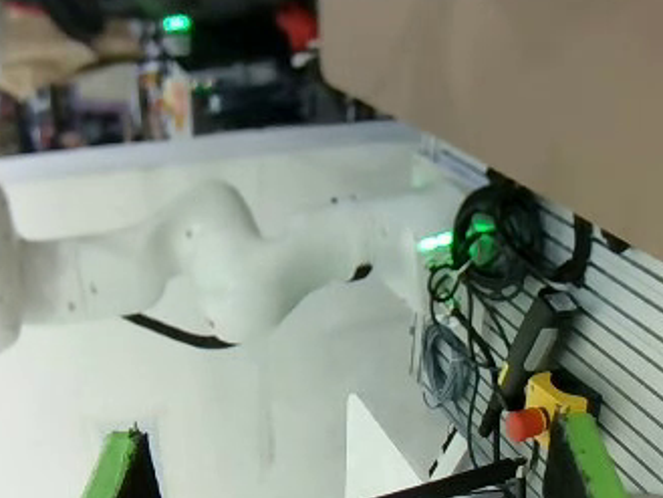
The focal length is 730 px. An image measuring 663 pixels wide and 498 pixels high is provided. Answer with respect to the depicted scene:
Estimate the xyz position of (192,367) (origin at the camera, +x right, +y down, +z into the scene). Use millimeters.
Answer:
(-321, 277, 1664)

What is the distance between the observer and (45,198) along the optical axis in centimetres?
143.7

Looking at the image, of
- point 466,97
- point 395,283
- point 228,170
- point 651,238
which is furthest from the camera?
point 228,170

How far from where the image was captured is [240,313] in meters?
0.835

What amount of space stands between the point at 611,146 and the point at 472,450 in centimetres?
54.6

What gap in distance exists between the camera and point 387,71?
2.700 feet

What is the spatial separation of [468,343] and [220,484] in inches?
44.77

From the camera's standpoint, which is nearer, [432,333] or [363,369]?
[432,333]

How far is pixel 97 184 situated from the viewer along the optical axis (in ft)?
4.776

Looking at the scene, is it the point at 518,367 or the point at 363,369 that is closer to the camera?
the point at 518,367

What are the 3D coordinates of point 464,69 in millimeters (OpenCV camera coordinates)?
(129, -172, 685)

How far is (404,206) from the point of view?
89.4 centimetres

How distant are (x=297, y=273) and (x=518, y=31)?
0.397 m

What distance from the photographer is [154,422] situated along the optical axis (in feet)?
5.545

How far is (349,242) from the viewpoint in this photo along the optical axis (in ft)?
2.895

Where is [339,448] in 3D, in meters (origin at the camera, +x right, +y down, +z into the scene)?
(0.021, 0.519, 1.859)

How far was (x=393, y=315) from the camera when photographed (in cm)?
176.2

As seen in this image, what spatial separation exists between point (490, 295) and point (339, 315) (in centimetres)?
91.0

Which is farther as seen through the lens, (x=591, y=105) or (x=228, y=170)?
(x=228, y=170)

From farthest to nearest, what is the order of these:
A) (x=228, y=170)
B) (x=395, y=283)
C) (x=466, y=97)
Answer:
(x=228, y=170), (x=395, y=283), (x=466, y=97)

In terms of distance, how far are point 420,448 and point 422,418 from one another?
49mm

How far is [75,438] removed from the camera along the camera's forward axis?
5.440 feet

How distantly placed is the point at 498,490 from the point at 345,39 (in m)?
0.592
